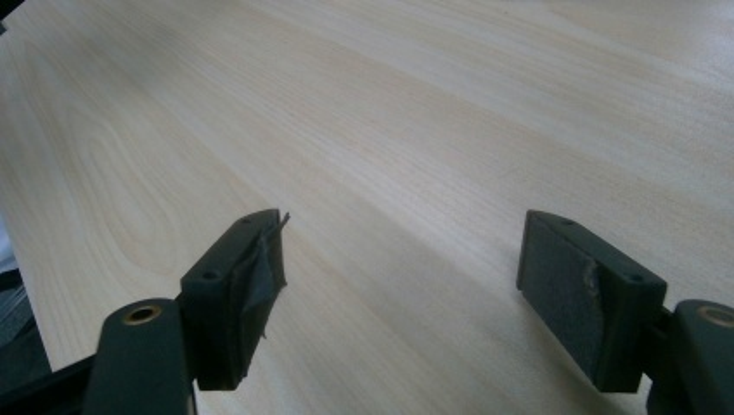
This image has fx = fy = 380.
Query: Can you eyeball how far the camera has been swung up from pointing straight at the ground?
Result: 32 deg.
